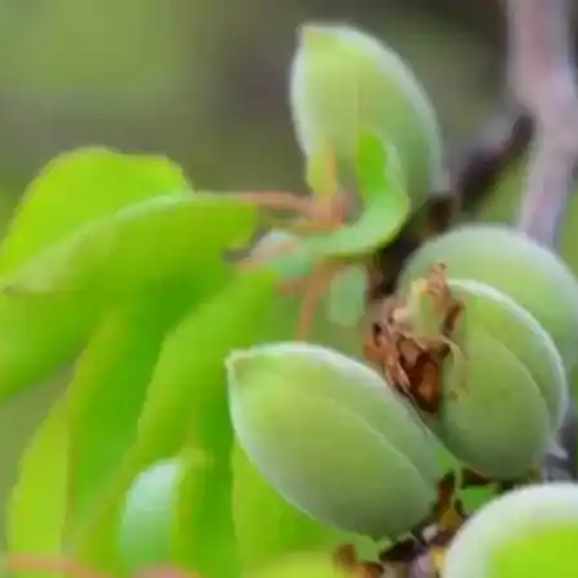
Find the depth of the green leaf near (118, 394).
Answer: 230 millimeters, roughly.
the green unripe apricot near (332, 437) further than 420 millimeters from cam
Answer yes or no.
Answer: no
Tell me the distance from the viewpoint to the spot at (550, 387).
Answer: 215 millimeters.
Find which of the yellow-green leaf near (189, 379) and the spot at (542, 121) lies farther from the camera.
Answer: The spot at (542, 121) is farther.
Guess how far the spot at (263, 424) is from the lens.
Answer: Somewhere near 207 millimeters.
What depth does the camera see the spot at (86, 473) at?
Answer: Roughly 232 millimeters from the viewpoint.
Give an estimate of the distance between the green unripe apricot near (332, 437) and the yellow-green leaf near (189, 379).
Answer: ~22 millimeters
